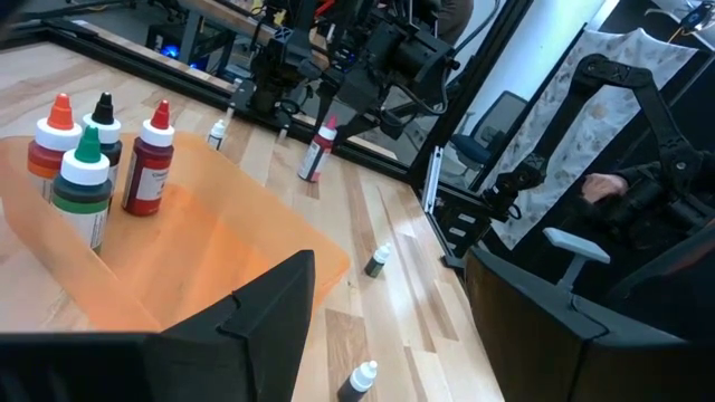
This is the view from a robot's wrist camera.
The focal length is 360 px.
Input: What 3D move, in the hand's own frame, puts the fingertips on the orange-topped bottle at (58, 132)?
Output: left 23.9 cm, up 1.5 cm, forward 17.5 cm
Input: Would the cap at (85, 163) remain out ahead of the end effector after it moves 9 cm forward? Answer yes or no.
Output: yes
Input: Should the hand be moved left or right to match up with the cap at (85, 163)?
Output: left
